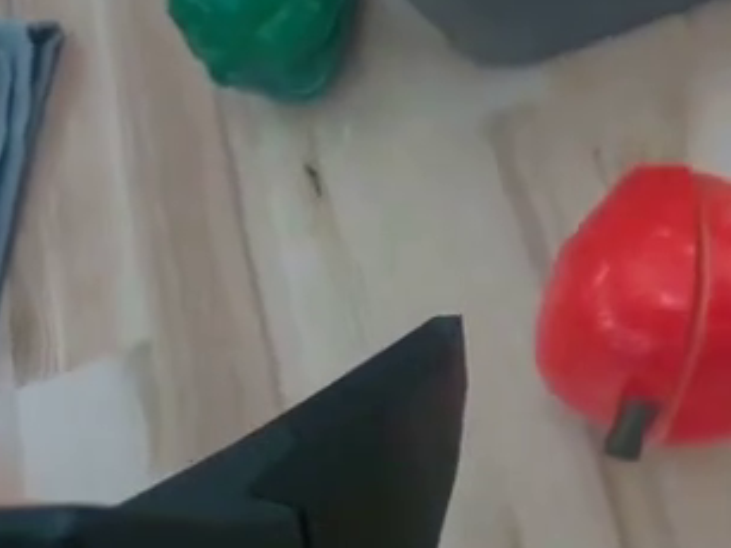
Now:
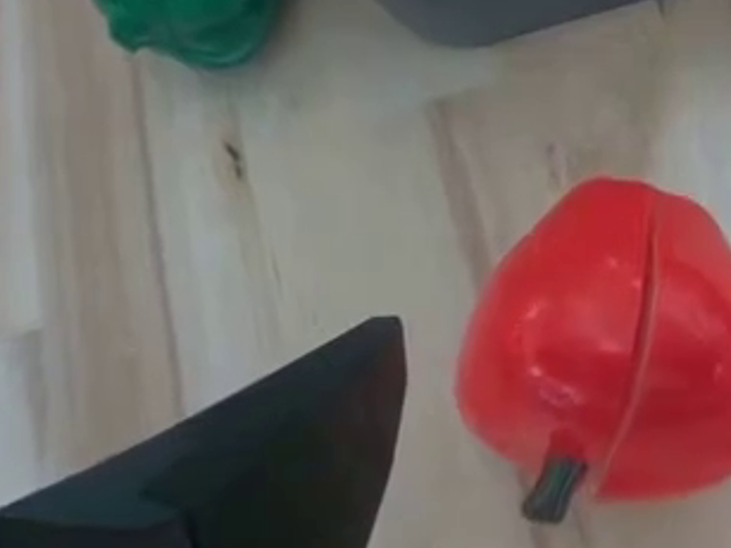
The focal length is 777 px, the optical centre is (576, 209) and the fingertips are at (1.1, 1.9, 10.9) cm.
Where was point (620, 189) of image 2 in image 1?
[665, 172]
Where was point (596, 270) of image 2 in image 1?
[652, 239]
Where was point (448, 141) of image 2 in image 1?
[507, 151]
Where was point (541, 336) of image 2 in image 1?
[610, 297]
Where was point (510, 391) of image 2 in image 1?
[586, 346]
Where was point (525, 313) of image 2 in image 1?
[594, 279]
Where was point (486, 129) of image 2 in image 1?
[539, 139]
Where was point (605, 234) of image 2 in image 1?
[657, 209]
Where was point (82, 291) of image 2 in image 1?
[185, 306]
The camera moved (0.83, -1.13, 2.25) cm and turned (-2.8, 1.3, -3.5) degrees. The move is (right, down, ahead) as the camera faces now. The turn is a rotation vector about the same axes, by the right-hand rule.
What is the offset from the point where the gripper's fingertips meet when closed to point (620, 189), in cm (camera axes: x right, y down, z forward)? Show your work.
Match in image 1: (665, 172)
Lens distortion: small
Without the rotation = (665, 172) rotated by (2.8, -1.3, 3.5) degrees = (651, 139)
Shift in y = 139 − 189 = -50 px
Pixels from centre = 139 − 209 = -70 px
Depth = (focal length × move down − pixels from centre × move ahead) ÷ shift = (777 × (-1.13) − (-70) × 2.25) ÷ (-50) = (-878.01 − (-157.5)) ÷ (-50) = -720.51 ÷ (-50) = 14.4 cm
Right of the camera = (x − centre x) × depth ÷ focal length = (620 − 576) × 14.4 ÷ 777 = 0.8 cm
Down from the camera = (y − centre y) × depth ÷ focal length = (189 − 209) × 14.4 ÷ 777 = -0.4 cm
From the fingertips = (right, down, depth) − fingertips = (0.8, -0.4, 14.4) − (1.1, 1.9, 10.9) = (-0.3, -2.3, 3.5) cm
Between the fingers? no
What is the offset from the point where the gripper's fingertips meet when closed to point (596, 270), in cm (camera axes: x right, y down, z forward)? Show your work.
Match in image 1: (652, 239)
Lens distortion: small
Without the rotation = (652, 239) rotated by (2.8, -1.3, 3.5) degrees = (633, 205)
Shift in y = 205 − 270 = -65 px
Pixels from centre = 205 − 209 = -4 px
Depth = (focal length × move down − pixels from centre × move ahead) ÷ shift = (777 × (-1.13) − (-4) × 2.25) ÷ (-65) = (-878.01 − (-9)) ÷ (-65) = -869.01 ÷ (-65) = 13.4 cm
Right of the camera = (x − centre x) × depth ÷ focal length = (596 − 576) × 13.4 ÷ 777 = 0.3 cm
Down from the camera = (y − centre y) × depth ÷ focal length = (270 − 209) × 13.4 ÷ 777 = 1.1 cm
From the fingertips = (right, down, depth) − fingertips = (0.3, 1.1, 13.4) − (1.1, 1.9, 10.9) = (-0.8, -0.8, 2.5) cm
Between the fingers? no
